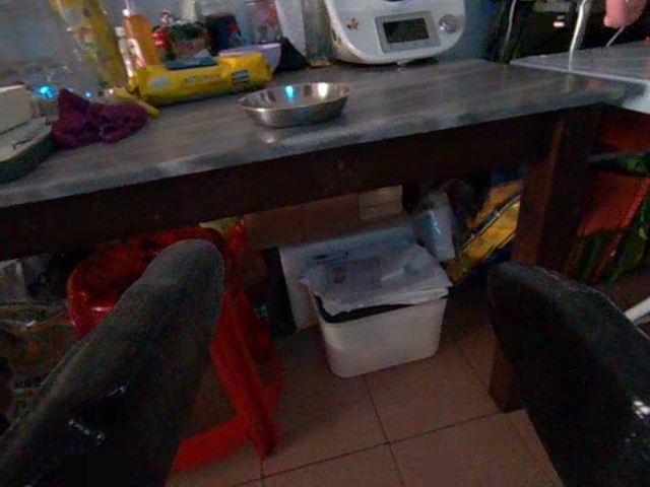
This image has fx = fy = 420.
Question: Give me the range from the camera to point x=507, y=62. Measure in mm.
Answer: About 1057 millimetres

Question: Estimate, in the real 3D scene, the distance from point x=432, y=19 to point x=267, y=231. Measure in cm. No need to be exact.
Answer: About 62 centimetres

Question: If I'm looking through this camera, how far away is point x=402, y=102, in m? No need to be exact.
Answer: About 0.56 metres

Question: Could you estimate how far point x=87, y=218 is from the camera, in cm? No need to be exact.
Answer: About 48 centimetres

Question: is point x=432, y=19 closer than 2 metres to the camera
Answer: Yes

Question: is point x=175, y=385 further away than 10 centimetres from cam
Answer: No

